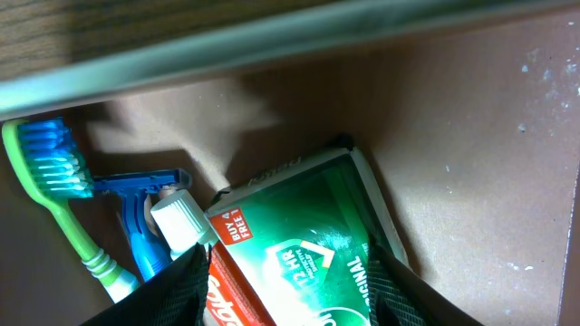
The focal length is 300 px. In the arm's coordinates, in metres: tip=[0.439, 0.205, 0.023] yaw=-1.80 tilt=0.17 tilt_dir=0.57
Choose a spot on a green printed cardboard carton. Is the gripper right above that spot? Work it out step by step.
Green printed cardboard carton: at (299, 235)
Where the gripper would land: (287, 264)
Error right in the image ~ 0.004 m
Error up in the image ~ 0.011 m
Image right, in the arm's axes = (cos(yaw), sin(yaw)) = (cos(-1.80), sin(-1.80)) = (-0.227, -0.974)
Image up, in the arm's axes = (-sin(yaw), cos(yaw)) = (0.974, -0.227)
Move = error right * image right + error up * image up = 0.004 * (-0.227, -0.974) + 0.011 * (0.974, -0.227) = (0.010, -0.006) m
New position = tip + move = (0.439, 0.205) + (0.010, -0.006) = (0.449, 0.199) m
Length of the move = sqrt(0.010**2 + (-0.006)**2) = 0.012 m
Lined up (within 0.02 m)? 0.012 < 0.02, so yes
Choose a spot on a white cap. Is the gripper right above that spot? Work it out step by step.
White cap: at (181, 222)
Where the gripper would land: (287, 264)
Error right in the image ~ -0.042 m
Error up in the image ~ 0.007 m
Image right, in the arm's axes = (cos(yaw), sin(yaw)) = (cos(-1.80), sin(-1.80)) = (-0.227, -0.974)
Image up, in the arm's axes = (-sin(yaw), cos(yaw)) = (0.974, -0.227)
Move = error right * image right + error up * image up = -0.042 * (-0.227, -0.974) + 0.007 * (0.974, -0.227) = (0.016, 0.039) m
New position = tip + move = (0.439, 0.205) + (0.016, 0.039) = (0.455, 0.244) m
Length of the move = sqrt(0.016**2 + 0.039**2) = 0.042 m
Lined up (within 0.02 m)? 0.042 >= 0.02, so no
